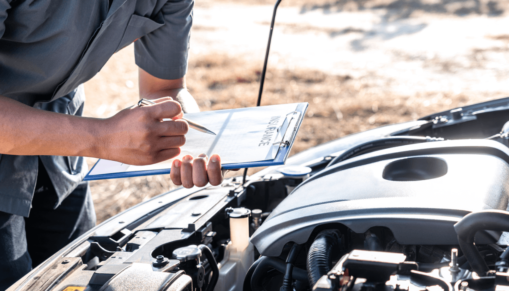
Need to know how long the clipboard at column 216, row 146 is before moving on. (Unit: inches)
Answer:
13
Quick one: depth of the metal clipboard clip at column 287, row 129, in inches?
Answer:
37
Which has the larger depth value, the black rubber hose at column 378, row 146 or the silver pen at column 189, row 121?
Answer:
black rubber hose
